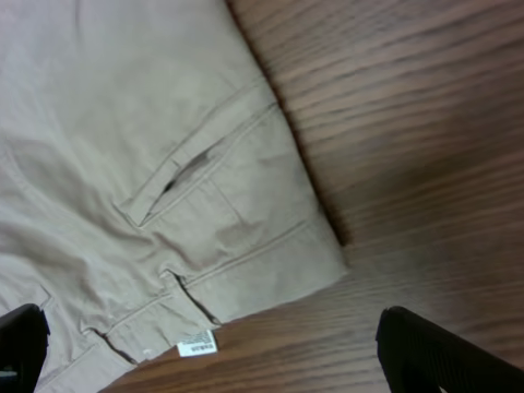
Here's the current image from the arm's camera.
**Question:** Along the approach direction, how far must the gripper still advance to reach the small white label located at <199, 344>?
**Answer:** 127 millimetres

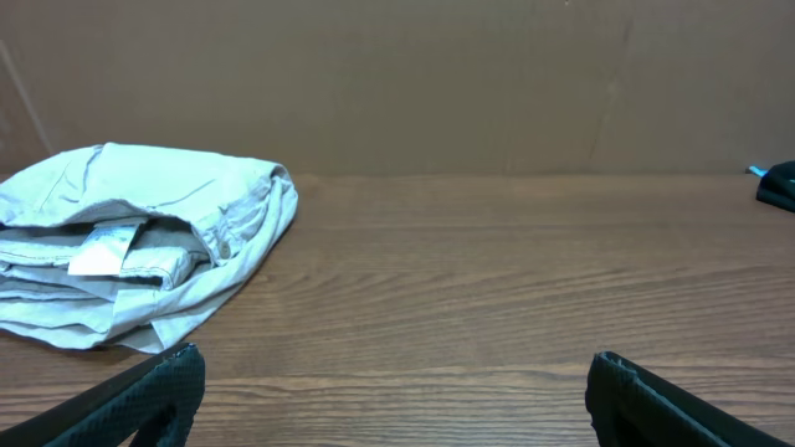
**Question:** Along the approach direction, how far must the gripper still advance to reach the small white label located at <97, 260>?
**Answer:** 213 millimetres

